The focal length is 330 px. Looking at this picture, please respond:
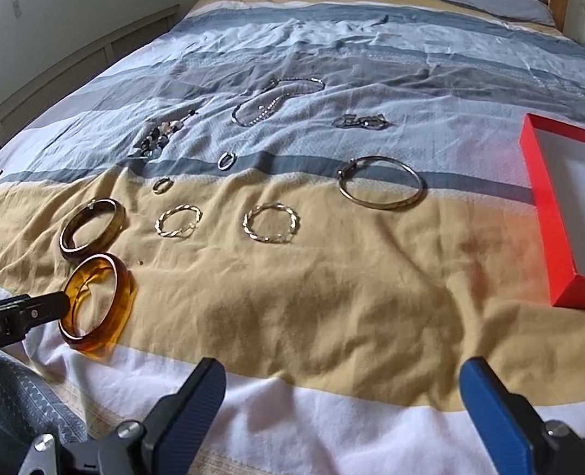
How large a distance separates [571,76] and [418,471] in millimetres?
823

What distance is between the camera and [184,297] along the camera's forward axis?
0.194m

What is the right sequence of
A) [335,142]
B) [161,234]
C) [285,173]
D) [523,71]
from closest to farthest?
[161,234]
[285,173]
[335,142]
[523,71]

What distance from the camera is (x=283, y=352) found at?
0.173 metres

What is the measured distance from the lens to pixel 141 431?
68 millimetres

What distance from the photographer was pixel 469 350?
0.523ft

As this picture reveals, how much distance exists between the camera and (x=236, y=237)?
234 mm

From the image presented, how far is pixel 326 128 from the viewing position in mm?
329

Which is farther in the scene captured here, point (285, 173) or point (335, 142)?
point (335, 142)

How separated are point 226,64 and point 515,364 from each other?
63.6cm

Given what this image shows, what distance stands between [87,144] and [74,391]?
38.1 centimetres

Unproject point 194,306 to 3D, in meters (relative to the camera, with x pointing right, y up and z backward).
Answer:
(-0.058, -0.039, -0.188)

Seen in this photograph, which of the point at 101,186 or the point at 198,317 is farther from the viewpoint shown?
the point at 101,186

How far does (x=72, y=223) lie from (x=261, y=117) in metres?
0.237

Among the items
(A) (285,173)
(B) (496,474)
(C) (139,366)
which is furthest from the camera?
(A) (285,173)

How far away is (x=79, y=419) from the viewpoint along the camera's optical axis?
0.153 m

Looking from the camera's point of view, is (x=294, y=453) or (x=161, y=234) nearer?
(x=294, y=453)

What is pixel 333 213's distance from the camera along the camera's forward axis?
23.9 cm

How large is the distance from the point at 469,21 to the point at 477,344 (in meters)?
1.115

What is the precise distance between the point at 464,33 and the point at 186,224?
0.848m

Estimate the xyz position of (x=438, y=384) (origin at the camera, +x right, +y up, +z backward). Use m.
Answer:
(0.076, -0.078, -0.153)

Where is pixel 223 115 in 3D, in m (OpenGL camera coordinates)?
(-0.087, 0.148, -0.381)

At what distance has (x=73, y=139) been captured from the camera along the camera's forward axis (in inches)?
18.01
